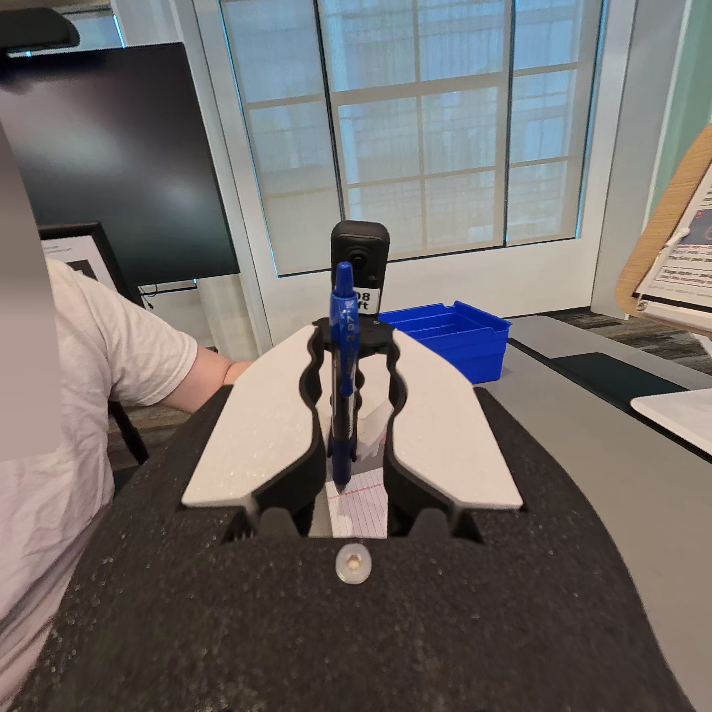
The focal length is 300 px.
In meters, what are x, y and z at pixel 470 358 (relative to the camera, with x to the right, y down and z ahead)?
(0.186, 0.003, 0.488)

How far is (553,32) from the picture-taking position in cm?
240.8

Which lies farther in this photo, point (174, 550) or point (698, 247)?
point (698, 247)

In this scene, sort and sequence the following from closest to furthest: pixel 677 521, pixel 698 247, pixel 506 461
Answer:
1. pixel 506 461
2. pixel 677 521
3. pixel 698 247

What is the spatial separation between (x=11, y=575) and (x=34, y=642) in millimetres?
75

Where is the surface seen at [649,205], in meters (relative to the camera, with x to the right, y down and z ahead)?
(2.413, -1.235, 2.453)

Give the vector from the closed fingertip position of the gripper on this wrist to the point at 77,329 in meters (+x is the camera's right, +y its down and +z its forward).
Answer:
(-0.305, -0.019, 0.185)

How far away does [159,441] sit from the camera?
1851 mm

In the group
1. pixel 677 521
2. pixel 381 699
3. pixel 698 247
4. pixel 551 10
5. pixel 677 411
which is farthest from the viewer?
pixel 551 10

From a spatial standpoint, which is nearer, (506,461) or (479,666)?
(479,666)

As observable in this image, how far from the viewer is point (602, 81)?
2473 mm

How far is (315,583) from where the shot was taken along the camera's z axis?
1.82 inches

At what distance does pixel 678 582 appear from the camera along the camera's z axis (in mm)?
212

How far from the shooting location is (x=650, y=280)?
36.2 cm

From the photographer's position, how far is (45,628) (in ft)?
0.912

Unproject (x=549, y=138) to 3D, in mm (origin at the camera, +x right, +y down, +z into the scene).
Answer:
(1719, -1937, 2661)

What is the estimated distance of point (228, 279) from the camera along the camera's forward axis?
2.644 meters

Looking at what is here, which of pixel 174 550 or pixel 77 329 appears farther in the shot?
pixel 77 329

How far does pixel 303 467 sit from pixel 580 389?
1.725 ft

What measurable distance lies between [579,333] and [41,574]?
2.961ft

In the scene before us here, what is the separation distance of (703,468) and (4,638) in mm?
655

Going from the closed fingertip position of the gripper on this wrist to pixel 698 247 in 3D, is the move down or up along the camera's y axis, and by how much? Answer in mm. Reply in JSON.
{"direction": "up", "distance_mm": 107}

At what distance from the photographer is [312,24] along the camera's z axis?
7.542ft

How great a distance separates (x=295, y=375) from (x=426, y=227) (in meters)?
3.098

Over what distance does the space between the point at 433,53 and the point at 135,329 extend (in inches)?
128.94

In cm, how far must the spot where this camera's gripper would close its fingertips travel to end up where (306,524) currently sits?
23.4

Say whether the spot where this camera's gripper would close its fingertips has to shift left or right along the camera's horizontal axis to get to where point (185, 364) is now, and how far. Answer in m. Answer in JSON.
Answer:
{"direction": "left", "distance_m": 0.234}
